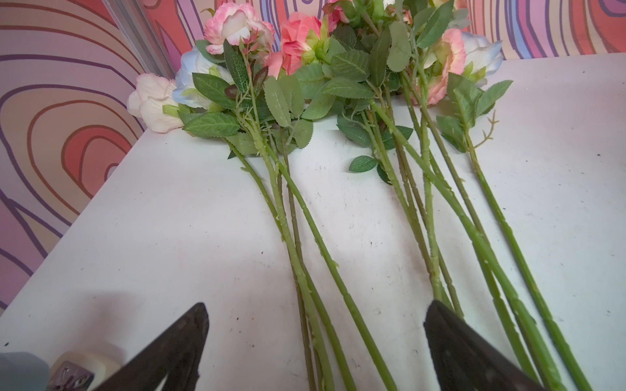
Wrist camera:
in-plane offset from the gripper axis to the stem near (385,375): right: 1.6 in, down: 2.3 in
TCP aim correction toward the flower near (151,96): left: 7.4 in, up: 2.6 in
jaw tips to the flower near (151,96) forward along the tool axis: 8.2 in
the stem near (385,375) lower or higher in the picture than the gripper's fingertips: lower
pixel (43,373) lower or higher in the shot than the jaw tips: lower
